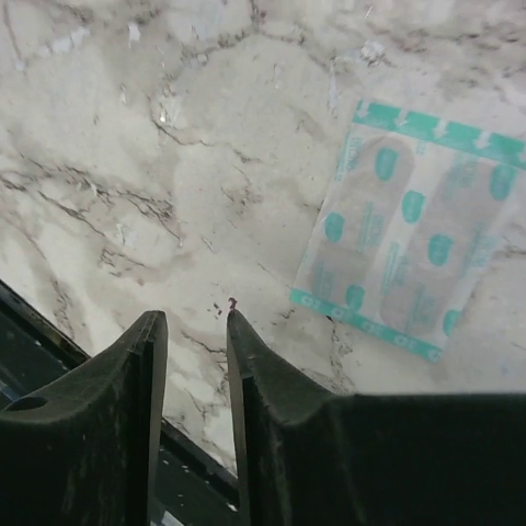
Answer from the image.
A grasp on the dotted gauze packet requires a jaw opening of about 63 millimetres.
From one end to the other, the dotted gauze packet is roughly 89 millimetres.
The dotted gauze packet sits 159 millimetres from the camera.
